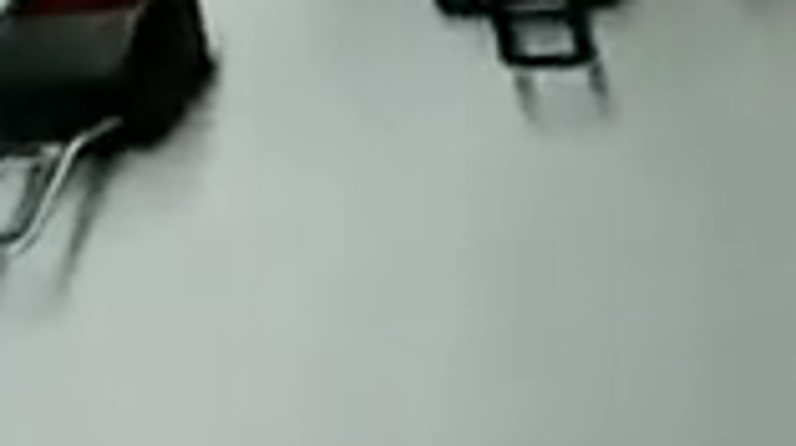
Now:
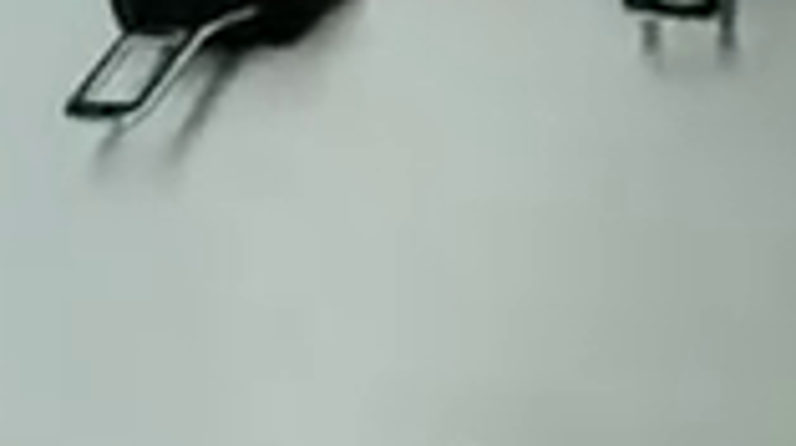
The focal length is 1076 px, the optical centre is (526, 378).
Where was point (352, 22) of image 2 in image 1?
[214, 116]
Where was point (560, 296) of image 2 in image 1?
[476, 373]
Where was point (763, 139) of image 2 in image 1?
[639, 187]
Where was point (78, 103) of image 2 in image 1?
out of view
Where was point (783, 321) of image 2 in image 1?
[691, 367]
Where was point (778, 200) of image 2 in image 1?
[664, 247]
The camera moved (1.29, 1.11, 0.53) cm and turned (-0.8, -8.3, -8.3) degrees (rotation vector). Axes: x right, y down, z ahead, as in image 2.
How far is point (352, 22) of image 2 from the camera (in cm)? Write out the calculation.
In image 1: (214, 116)
Lens distortion: too large to triangulate
Estimated depth ≈ 23.2 cm
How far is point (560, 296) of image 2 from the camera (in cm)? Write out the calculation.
In image 1: (476, 373)
Lens distortion: small
With the camera's turn undone = (476, 373) rotated by (0.8, 8.3, 8.3) degrees = (634, 362)
Parallax in x = 634 − 560 = 74 px
Pixels from centre = 634 − 526 = 108 px
Depth = (focal length × move right − pixels from centre × move ahead) / parallax = (1076 × 1.29 − 108 × 0.53) / 74 = (1388.04 − 57.24) / 74 = 1330.8 / 74 = 18.0 cm
